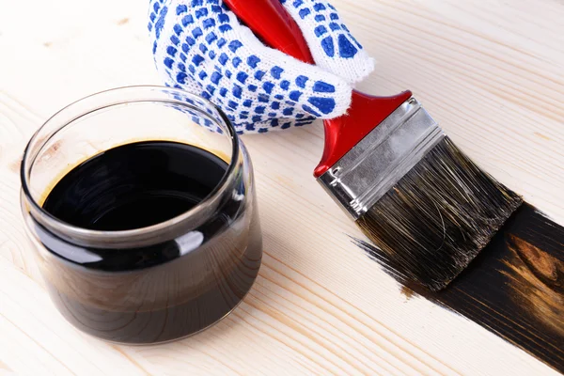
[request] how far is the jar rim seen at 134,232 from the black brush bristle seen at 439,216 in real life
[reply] roughly 5.7 inches
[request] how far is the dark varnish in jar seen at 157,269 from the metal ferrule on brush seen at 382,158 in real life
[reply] roughly 4.8 inches
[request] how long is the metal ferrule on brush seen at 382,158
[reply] roughly 2.2 inches
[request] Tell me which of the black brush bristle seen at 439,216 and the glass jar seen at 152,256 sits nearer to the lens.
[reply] the glass jar
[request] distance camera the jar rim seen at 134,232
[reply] roughly 13.9 inches
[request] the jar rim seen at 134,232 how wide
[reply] roughly 3.1 inches
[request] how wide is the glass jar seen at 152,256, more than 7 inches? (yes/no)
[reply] no
